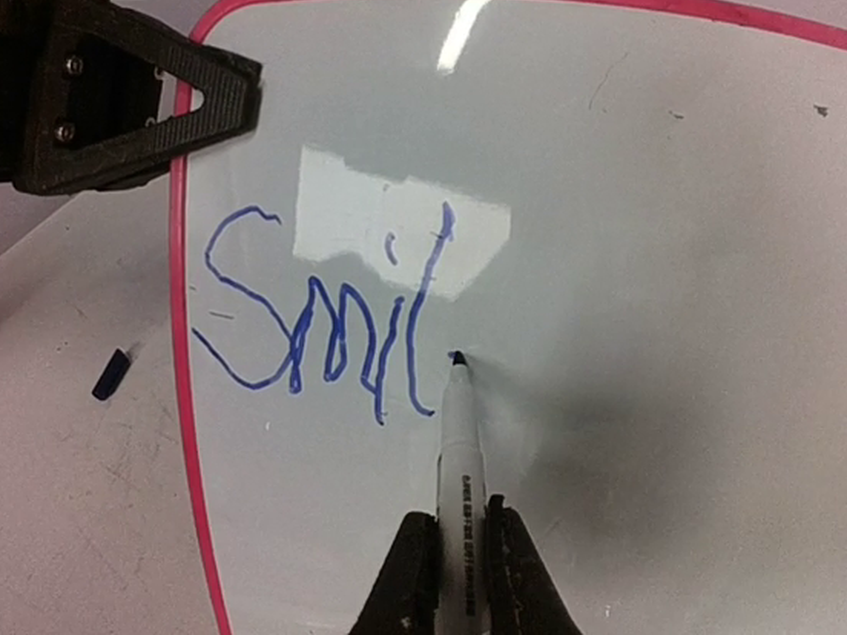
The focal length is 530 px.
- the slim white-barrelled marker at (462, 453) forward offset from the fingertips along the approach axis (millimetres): 18
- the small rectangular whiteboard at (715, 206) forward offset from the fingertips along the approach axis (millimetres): 58
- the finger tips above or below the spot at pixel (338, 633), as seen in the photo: above
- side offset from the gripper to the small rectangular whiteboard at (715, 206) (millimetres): right 64
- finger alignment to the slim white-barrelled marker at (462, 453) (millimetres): left 1, up 4
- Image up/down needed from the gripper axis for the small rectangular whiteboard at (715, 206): up
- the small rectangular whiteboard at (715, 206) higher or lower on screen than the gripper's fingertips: higher
